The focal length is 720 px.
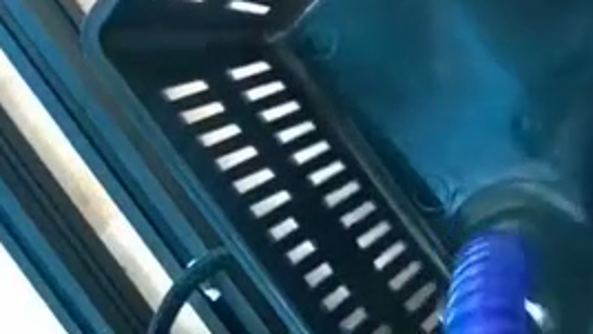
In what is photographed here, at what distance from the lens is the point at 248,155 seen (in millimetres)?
184

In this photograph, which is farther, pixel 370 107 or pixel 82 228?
pixel 82 228

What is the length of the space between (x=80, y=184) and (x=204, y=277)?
0.07m

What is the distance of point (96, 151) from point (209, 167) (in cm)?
7.6

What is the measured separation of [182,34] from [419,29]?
0.06 meters

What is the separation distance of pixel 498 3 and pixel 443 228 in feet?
0.20

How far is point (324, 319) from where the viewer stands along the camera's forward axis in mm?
169

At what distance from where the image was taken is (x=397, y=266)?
0.633 ft

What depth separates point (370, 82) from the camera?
7.86 inches

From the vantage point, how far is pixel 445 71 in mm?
189

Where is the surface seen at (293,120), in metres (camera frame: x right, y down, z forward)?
(0.000, -0.012, 0.200)

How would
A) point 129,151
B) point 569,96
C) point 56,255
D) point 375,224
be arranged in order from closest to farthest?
point 569,96
point 375,224
point 129,151
point 56,255

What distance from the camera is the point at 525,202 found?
183 mm

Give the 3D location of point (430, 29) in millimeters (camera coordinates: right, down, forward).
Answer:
(35, -35, 188)

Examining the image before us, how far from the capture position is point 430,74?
191 millimetres

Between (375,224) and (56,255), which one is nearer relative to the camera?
(375,224)

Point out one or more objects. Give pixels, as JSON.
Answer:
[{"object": "black mesh basket", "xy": [560, 138]}]

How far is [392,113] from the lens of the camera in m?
0.20
